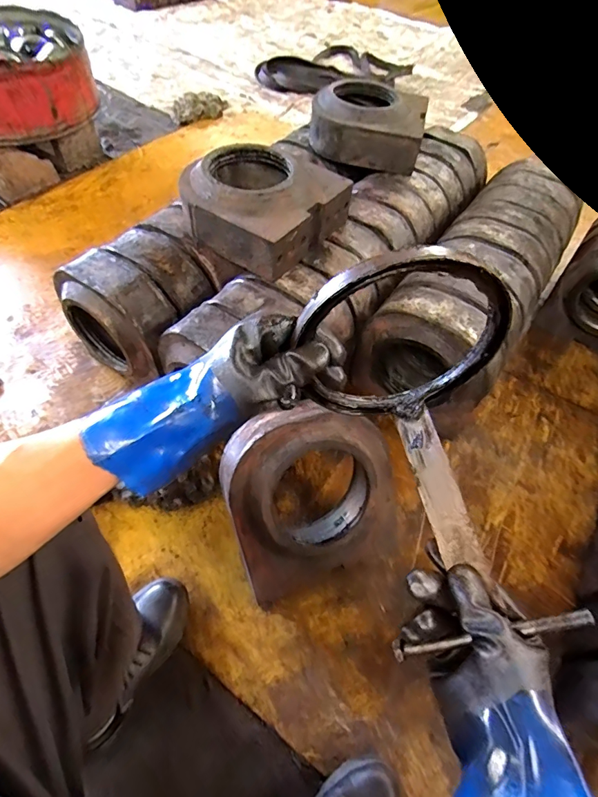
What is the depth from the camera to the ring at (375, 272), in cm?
39.3
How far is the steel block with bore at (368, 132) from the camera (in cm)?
117.8
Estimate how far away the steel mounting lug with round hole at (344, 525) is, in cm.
75.5
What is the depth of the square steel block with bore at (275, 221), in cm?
93.4
